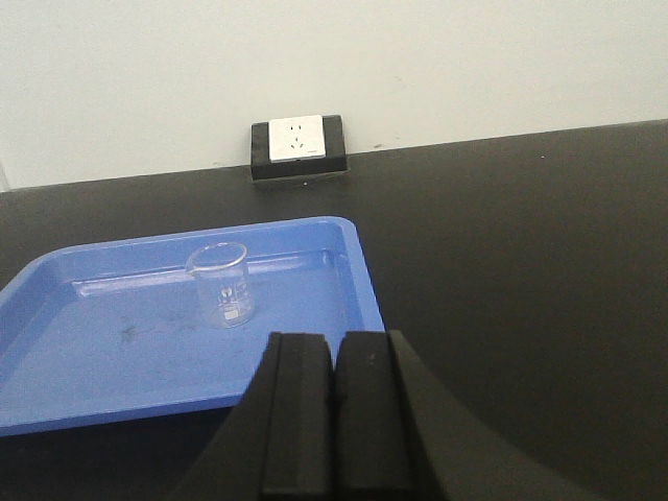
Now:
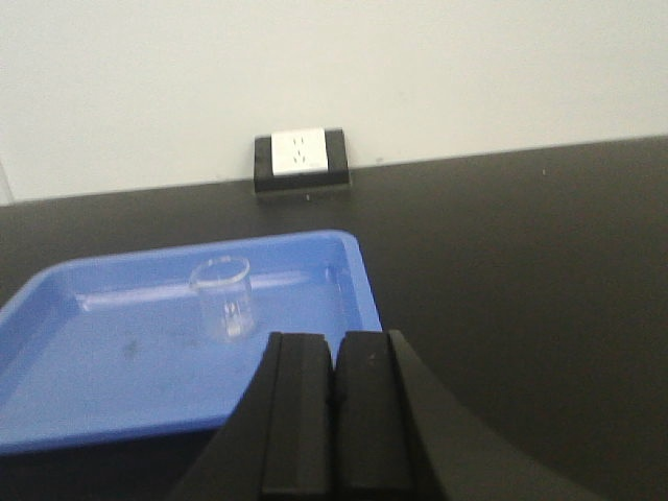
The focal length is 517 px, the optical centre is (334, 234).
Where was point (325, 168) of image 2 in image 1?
[322, 154]
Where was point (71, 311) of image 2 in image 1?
[68, 296]
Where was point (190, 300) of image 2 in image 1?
[188, 285]
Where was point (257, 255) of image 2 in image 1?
[254, 240]
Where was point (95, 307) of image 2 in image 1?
[92, 292]
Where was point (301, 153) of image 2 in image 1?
[298, 140]
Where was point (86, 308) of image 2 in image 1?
[82, 293]
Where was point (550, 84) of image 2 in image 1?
[549, 69]
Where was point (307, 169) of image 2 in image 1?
[304, 156]
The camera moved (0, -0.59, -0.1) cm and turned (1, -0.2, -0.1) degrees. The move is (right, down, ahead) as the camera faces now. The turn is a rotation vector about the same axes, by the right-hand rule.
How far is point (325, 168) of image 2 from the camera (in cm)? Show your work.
In image 1: (322, 154)
Lens distortion: small
Without the rotation = (322, 154) rotated by (-1, 0.2, 0.1) degrees = (324, 163)
Shift in y = 163 − 168 = -5 px, too small to triangulate
Depth ≈ 79.2 cm
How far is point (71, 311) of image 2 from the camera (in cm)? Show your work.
In image 1: (68, 296)
Lens distortion: small
Without the rotation = (68, 296) rotated by (-1, 0.2, 0.1) degrees = (70, 305)
Shift in y = 305 − 311 = -6 px, too small to triangulate
Depth ≈ 51.6 cm
